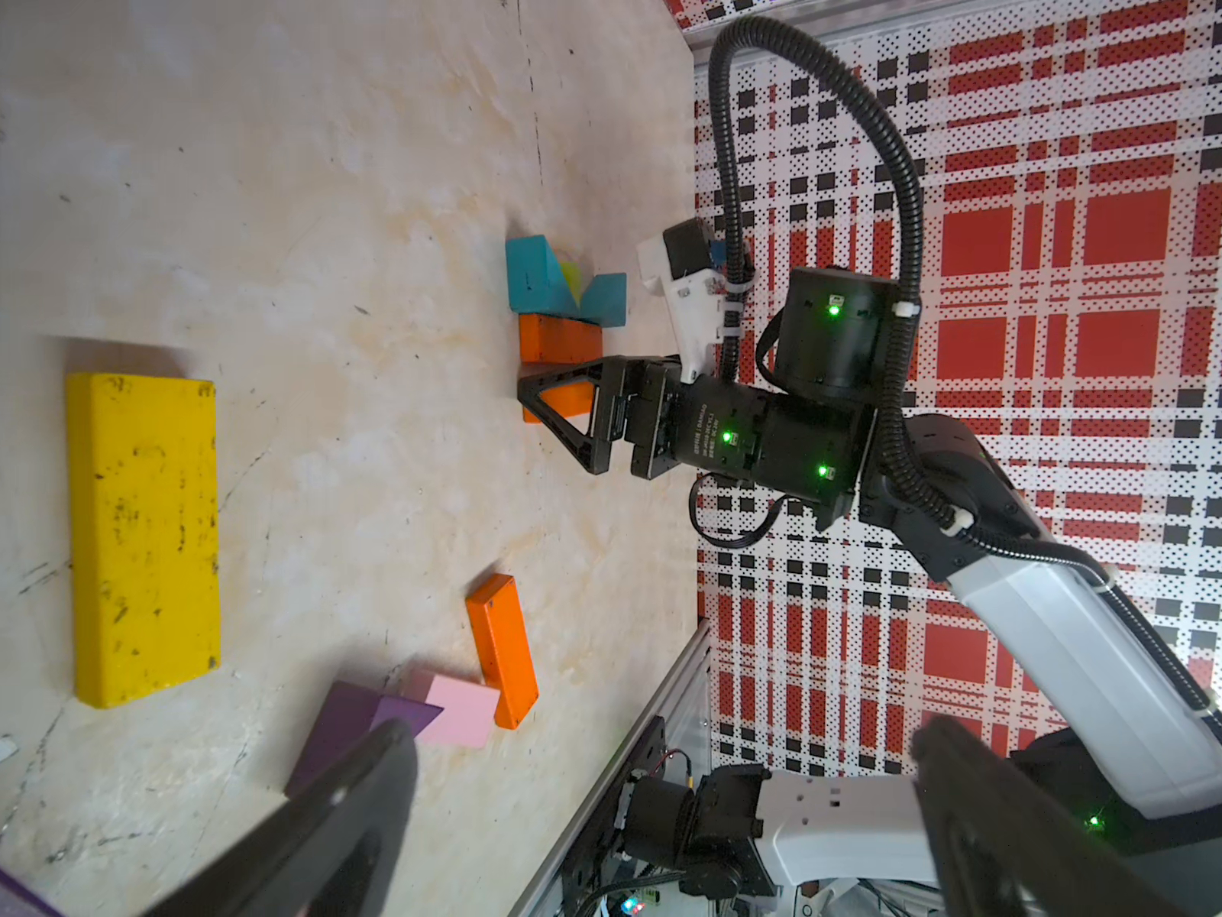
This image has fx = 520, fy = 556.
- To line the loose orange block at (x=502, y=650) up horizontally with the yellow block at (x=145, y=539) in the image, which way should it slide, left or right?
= left
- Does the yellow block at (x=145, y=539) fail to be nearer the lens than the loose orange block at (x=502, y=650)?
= no
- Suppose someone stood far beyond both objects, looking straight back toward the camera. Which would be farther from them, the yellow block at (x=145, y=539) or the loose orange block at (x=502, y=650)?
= the yellow block
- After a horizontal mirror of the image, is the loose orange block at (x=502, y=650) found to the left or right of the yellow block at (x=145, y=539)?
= left
